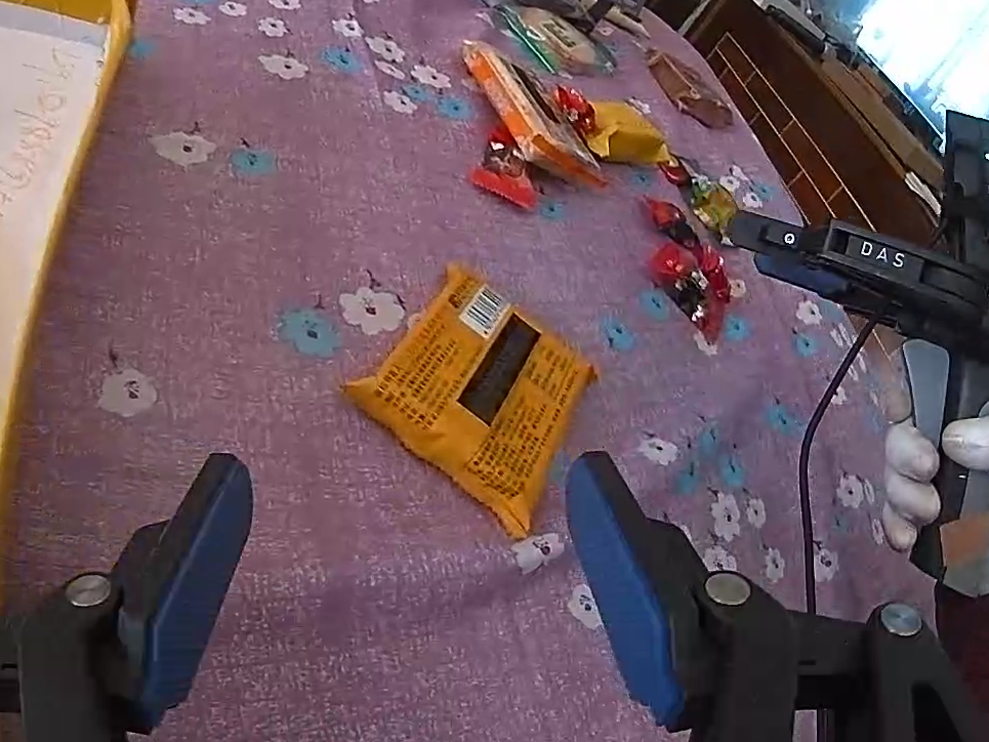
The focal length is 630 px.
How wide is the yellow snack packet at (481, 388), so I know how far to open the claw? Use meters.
0.07 meters.
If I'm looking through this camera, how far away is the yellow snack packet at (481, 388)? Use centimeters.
22 centimeters.
